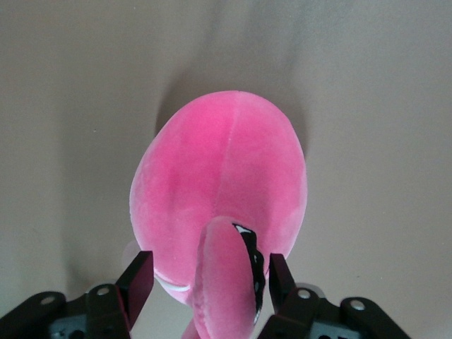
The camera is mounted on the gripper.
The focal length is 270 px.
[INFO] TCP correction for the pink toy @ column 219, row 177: Right: 1 cm, up: 6 cm.
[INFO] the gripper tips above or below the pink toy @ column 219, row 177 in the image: Below.
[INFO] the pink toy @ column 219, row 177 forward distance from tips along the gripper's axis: 1 cm.
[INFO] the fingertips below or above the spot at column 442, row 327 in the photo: Above.
